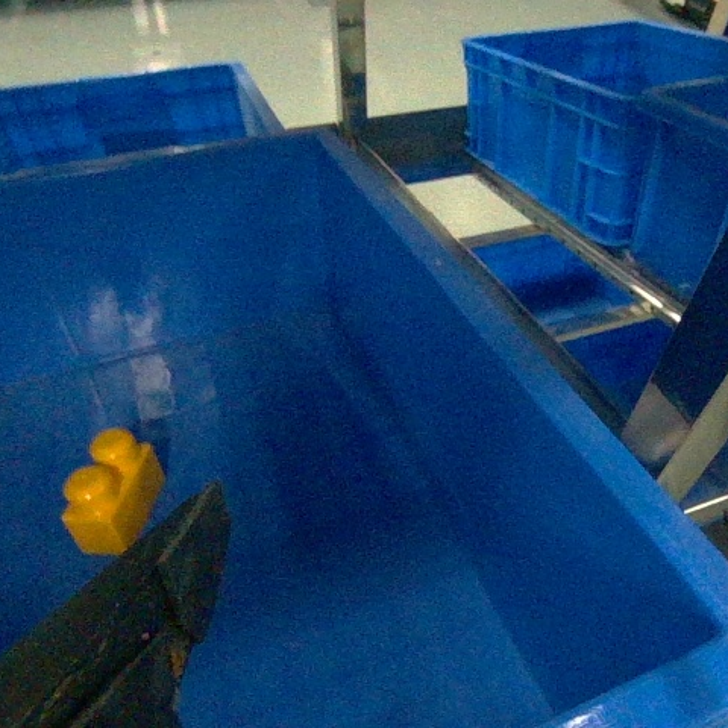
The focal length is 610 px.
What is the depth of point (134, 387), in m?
0.52
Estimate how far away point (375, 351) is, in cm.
47.7
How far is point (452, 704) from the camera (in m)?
0.32
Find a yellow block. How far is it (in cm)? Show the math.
Pixel: (111, 493)
Opposite edges: (79, 547), (141, 444)
Apparent size = √((141 − 79)² + (547 − 444)²) = 120 px
Physical size ≈ 7.2 cm
Depth = focal length × physical size ÷ apparent size = 610 × 7.2 ÷ 120 = 36.6 cm
